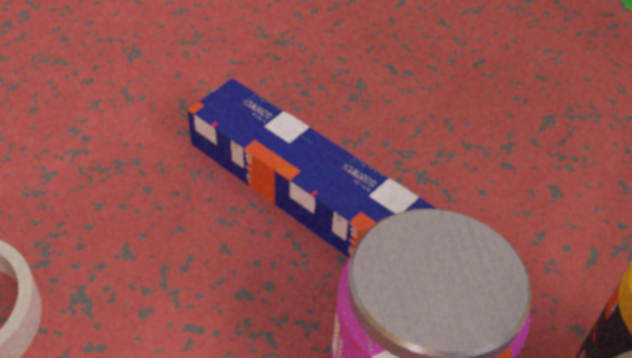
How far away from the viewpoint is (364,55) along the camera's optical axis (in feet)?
2.05

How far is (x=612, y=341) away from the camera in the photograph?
0.39 meters

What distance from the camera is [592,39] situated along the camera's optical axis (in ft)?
2.11

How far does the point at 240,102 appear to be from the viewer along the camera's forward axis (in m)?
0.54

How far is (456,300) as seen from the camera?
371 mm

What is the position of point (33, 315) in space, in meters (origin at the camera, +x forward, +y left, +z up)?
(0.448, 0.164, -0.080)

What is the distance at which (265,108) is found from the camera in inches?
20.99

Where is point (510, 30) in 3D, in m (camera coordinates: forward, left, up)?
(0.648, -0.148, 0.115)

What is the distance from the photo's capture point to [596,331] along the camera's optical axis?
16.13 inches

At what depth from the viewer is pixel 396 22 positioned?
2.138 feet

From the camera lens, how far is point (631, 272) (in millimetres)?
376
